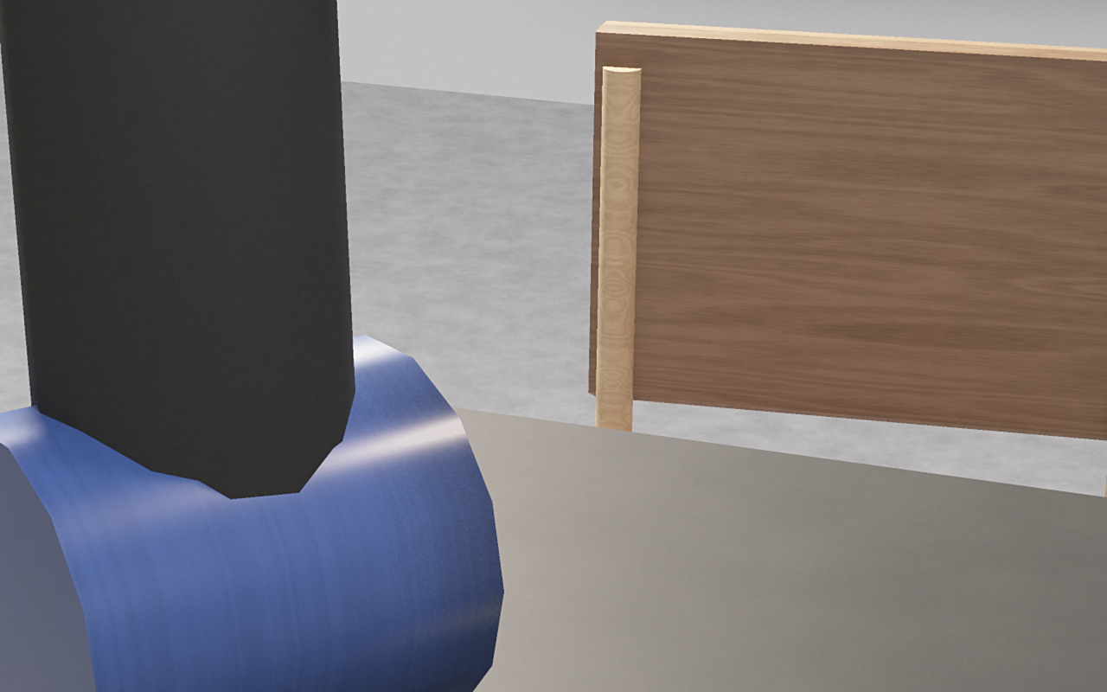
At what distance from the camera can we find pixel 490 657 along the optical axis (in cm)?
64.4

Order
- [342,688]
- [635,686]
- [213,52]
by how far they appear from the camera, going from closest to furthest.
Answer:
[213,52]
[342,688]
[635,686]

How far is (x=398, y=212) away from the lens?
437.4cm

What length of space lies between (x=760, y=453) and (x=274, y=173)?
62.8 centimetres

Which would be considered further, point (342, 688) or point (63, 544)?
point (342, 688)

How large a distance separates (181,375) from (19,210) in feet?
0.196

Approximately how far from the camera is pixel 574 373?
11.757ft

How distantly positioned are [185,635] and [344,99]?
465.1cm

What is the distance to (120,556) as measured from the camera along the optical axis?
1.889 feet

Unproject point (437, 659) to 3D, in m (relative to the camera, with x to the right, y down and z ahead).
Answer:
(-0.030, 0.081, 0.632)

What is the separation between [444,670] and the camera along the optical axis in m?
0.636

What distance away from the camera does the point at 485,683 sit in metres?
0.947

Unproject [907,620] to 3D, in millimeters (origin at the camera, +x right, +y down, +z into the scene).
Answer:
(145, 113, 1006)

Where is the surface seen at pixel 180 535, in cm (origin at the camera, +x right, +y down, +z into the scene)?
(-8.9, 4.5, 58.5)

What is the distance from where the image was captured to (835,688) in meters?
0.947

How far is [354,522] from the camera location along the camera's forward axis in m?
0.609

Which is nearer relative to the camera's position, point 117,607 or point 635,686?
point 117,607

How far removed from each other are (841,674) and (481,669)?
0.345 meters

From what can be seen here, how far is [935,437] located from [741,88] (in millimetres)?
1679

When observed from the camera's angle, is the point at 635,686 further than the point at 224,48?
Yes

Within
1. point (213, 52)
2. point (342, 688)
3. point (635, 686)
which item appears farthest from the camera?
point (635, 686)

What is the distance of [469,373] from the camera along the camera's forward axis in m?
3.577

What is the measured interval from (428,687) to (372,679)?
21mm
